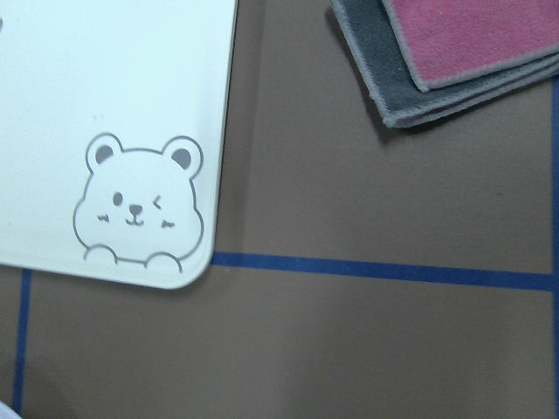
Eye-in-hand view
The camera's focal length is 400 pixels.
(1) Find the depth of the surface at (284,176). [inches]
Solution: It's 11.3 inches away.
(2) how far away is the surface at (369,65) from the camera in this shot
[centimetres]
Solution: Maybe 26.8 centimetres.
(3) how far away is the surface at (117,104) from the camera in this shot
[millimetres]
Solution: 328 millimetres or so.
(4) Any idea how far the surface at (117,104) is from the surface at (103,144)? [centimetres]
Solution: Close to 3.5 centimetres.
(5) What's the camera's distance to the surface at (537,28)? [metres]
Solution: Its depth is about 0.238 metres.
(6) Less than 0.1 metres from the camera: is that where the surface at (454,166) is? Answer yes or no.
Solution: No.
